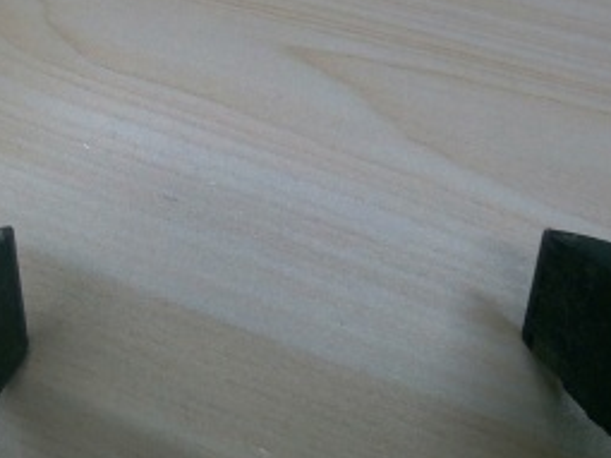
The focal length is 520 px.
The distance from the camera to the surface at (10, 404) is 85 millimeters.
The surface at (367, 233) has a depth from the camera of 109 millimeters.
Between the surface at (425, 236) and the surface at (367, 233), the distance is 12 millimeters.
